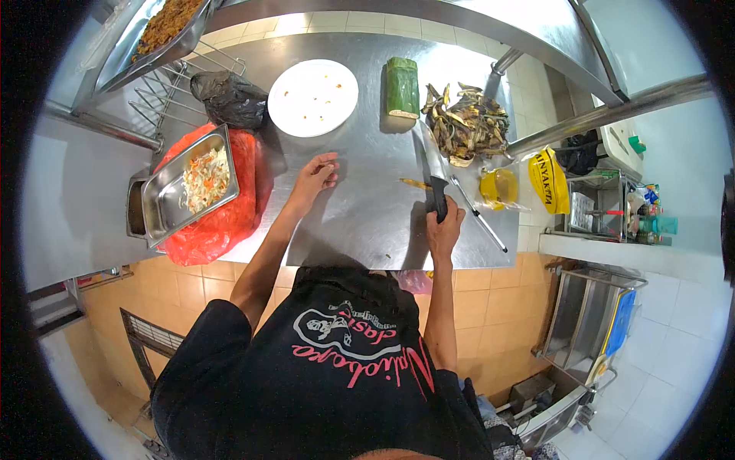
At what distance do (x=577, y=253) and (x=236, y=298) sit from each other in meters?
1.626

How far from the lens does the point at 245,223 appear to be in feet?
1.572

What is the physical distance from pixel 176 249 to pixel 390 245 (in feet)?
1.821

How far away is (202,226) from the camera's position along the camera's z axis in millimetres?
410

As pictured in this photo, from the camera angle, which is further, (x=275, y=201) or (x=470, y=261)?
(x=470, y=261)

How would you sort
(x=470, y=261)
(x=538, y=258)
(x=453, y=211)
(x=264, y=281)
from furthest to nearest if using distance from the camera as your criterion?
(x=538, y=258), (x=470, y=261), (x=453, y=211), (x=264, y=281)

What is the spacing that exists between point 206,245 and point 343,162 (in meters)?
0.383

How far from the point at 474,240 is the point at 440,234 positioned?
159 mm

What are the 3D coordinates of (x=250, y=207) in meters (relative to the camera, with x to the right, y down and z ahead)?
(-0.302, -0.051, 0.485)

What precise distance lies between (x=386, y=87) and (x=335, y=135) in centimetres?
18.7

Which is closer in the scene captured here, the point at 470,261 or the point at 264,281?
the point at 264,281

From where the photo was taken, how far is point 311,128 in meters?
0.509

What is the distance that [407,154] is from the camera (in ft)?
1.851

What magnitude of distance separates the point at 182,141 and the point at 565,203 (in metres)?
0.892

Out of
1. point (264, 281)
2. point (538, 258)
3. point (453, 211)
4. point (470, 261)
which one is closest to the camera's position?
point (264, 281)

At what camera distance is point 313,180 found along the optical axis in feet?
1.445

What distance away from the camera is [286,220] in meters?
0.415

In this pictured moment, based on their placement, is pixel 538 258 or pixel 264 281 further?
pixel 538 258

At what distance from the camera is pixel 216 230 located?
0.419 meters

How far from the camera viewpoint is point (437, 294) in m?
0.458

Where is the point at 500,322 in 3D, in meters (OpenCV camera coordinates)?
(0.893, 0.701, 1.505)

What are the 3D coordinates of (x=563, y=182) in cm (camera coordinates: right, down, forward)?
(35.0, -8.9, 34.5)

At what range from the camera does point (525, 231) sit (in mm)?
1567
